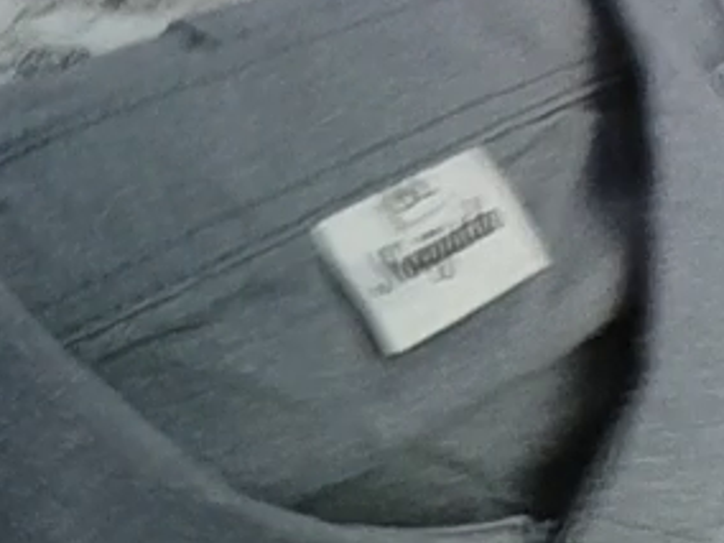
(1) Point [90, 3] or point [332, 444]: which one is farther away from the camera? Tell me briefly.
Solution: Of the pair point [90, 3] and point [332, 444], the one farther out is point [90, 3].
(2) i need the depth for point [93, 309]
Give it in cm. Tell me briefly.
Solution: Looking through the camera, point [93, 309] is about 11.1 cm away.
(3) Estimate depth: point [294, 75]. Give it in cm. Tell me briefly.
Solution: The depth of point [294, 75] is 13.1 cm.
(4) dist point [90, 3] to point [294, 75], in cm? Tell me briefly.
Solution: In the real scene, point [90, 3] and point [294, 75] are separated by 4.8 cm, point to point.
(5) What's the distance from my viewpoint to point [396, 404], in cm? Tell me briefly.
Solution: Seen from the camera, point [396, 404] lies at a depth of 12.5 cm.
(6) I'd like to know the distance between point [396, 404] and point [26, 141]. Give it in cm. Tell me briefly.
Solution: distance from point [396, 404] to point [26, 141] is roughly 6.4 cm
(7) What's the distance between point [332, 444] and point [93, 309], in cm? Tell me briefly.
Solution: Point [332, 444] and point [93, 309] sit about 3.9 cm from each other.
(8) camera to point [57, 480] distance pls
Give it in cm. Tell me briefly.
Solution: From the lens, point [57, 480] is about 10.6 cm away.
